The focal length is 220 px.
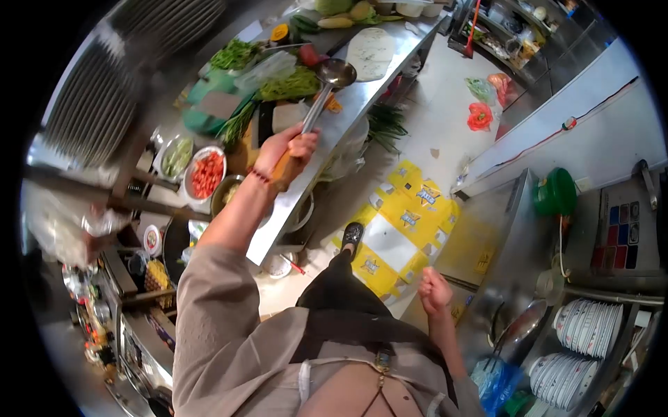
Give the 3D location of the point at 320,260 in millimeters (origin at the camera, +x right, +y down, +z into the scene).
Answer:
(-205, 304, 1585)

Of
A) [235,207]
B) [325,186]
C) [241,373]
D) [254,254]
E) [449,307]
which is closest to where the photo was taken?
[241,373]

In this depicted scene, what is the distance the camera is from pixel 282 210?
2.214 ft

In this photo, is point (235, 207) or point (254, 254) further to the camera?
point (254, 254)

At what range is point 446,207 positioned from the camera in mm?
1550

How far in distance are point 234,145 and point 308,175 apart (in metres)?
0.312

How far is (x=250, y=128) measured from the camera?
2.175ft

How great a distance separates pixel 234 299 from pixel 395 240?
129.9cm

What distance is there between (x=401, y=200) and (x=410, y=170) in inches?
9.83

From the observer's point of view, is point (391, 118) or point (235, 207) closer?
point (235, 207)

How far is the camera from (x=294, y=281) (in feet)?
4.811

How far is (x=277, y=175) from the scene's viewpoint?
27.8cm

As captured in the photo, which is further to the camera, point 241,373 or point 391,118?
point 391,118

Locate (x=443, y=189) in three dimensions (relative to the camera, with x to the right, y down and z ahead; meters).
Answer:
(0.757, -0.243, 1.584)

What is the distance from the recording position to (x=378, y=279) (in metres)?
1.419

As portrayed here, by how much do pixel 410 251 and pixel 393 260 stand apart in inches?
5.41

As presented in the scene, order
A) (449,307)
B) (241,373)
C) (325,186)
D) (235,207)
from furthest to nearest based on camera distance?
(325,186) → (449,307) → (235,207) → (241,373)

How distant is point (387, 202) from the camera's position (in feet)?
5.076

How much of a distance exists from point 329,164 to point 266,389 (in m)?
0.964

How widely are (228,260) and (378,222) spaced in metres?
1.290

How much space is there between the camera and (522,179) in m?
0.739

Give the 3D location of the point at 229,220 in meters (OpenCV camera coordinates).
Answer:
(-0.181, 0.000, 0.293)

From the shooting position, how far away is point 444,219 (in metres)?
1.527
